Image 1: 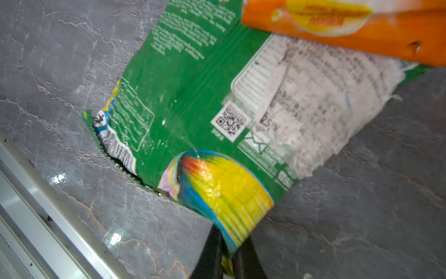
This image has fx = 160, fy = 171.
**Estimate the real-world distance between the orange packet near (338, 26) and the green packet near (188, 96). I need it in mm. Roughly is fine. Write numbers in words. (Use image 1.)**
sixty-seven millimetres

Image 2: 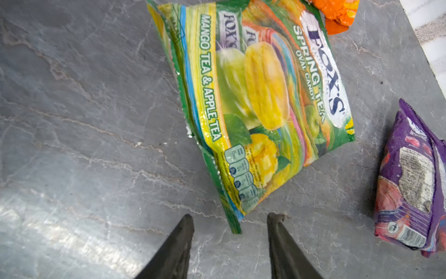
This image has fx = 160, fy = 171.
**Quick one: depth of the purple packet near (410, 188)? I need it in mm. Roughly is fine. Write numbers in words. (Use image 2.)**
one hundred seventy-one millimetres

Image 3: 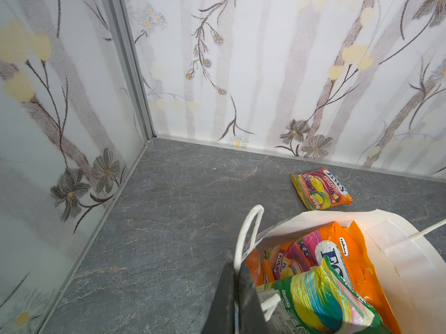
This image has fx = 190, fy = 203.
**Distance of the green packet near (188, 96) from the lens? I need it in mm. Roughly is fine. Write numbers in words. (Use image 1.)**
seventy-seven millimetres

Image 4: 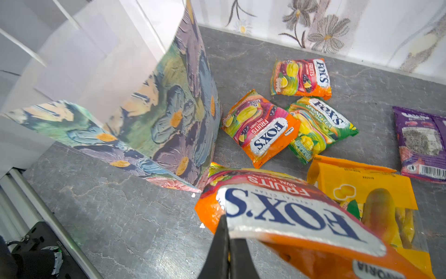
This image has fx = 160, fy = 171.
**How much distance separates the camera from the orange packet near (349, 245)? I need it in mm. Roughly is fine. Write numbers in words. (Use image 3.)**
two hundred forty-nine millimetres

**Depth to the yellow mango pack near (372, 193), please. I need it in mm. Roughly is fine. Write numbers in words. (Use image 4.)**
two hundred forty-four millimetres

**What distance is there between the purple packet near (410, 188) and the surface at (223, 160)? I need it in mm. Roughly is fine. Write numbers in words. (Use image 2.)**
two hundred twenty-two millimetres

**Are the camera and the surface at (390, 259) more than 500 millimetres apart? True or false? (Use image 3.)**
false

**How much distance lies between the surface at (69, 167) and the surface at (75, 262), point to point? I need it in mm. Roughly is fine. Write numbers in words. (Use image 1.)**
sixty-nine millimetres

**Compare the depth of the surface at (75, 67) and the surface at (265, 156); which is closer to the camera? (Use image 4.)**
the surface at (75, 67)

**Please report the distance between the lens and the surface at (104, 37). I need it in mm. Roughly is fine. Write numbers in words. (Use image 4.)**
two hundred twenty-two millimetres

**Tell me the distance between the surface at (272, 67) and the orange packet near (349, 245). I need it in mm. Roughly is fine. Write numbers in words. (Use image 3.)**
four hundred twenty millimetres

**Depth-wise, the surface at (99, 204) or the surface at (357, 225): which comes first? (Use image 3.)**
the surface at (357, 225)

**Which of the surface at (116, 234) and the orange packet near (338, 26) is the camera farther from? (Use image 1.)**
the surface at (116, 234)

